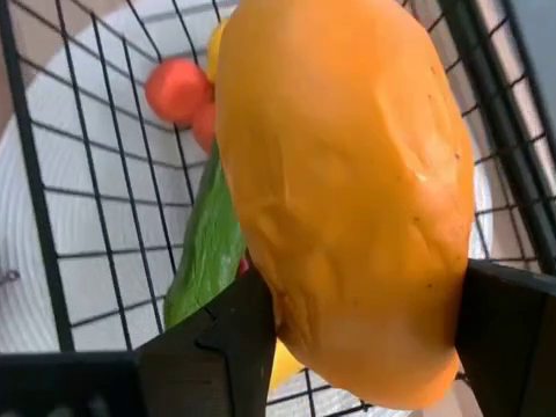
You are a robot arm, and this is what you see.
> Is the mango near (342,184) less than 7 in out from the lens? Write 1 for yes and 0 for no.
1
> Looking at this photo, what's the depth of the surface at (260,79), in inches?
3.1 in.
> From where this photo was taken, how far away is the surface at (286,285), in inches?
3.4 in.
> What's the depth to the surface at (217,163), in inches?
8.5 in.
